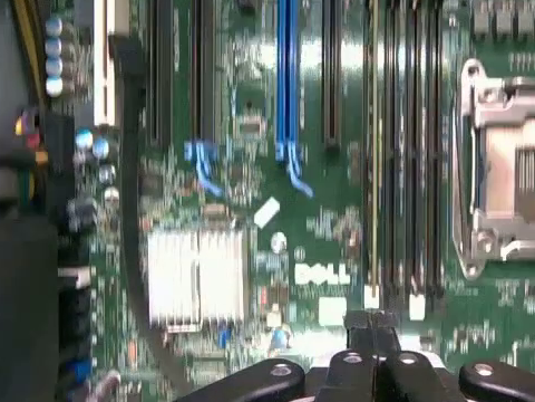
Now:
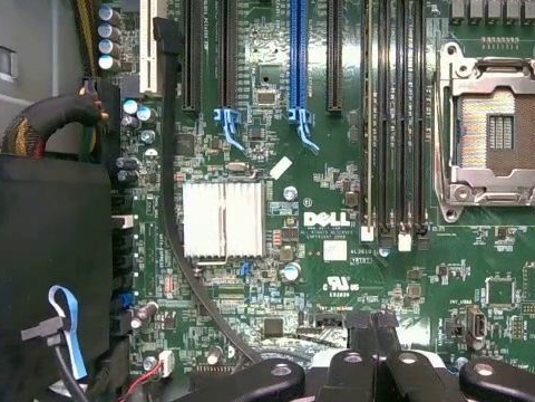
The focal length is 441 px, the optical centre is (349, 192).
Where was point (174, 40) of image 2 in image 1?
[136, 60]
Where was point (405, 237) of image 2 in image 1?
[417, 298]
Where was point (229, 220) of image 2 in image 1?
[204, 276]
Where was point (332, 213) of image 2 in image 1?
[329, 266]
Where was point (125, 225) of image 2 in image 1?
[79, 283]
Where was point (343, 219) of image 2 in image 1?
[343, 273]
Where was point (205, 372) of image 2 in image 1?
out of view
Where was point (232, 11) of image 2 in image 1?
[207, 25]
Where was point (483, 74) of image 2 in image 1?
[511, 99]
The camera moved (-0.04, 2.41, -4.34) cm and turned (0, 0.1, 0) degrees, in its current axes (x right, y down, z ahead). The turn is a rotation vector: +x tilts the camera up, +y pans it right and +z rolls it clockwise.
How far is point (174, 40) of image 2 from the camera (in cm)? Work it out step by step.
Same point in image 1: (136, 60)
Lens distortion: small
Corrected for the turn = (136, 60) rotated by (0, -0.1, 0) degrees = (135, 60)
Parallax in x = 135 − 174 = -39 px
Pixels from centre = 135 − 349 = -214 px
Depth = (focal length × move right − pixels from centre × move ahead) / parallax = (441 × (-0.04) − (-214) × (-4.34)) / (-39) = (-17.64 − 928.76) / (-39) = -946.4 / (-39) = 24.3 cm
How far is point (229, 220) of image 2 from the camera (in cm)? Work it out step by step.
Same point in image 1: (204, 276)
Lens distortion: small
Corrected for the turn = (204, 276) rotated by (0, -0.1, 0) degrees = (203, 276)
Parallax in y = 276 − 220 = 56 px
Pixels from centre = 276 − 192 = 84 px
Depth = (focal length × move down − pixels from centre × move ahead) / parallax = (441 × 2.41 − 84 × (-4.34)) / 56 = (1062.81 − (-364.56)) / 56 = 1427.37 / 56 = 25.5 cm
